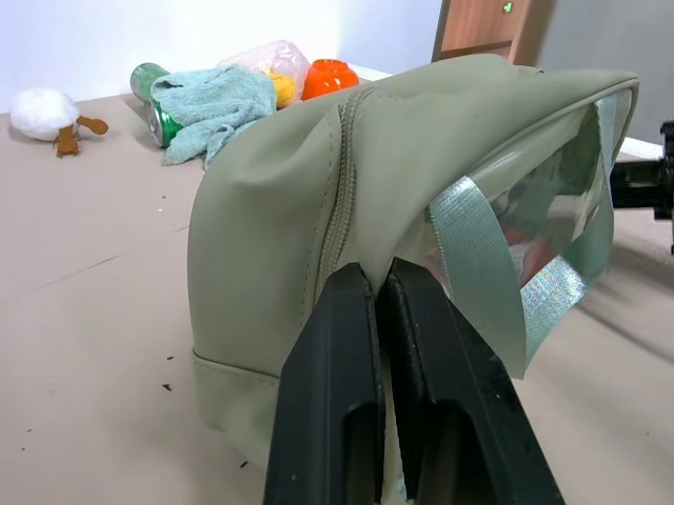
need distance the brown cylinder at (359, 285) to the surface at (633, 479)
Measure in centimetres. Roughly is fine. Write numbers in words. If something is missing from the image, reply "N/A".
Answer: N/A
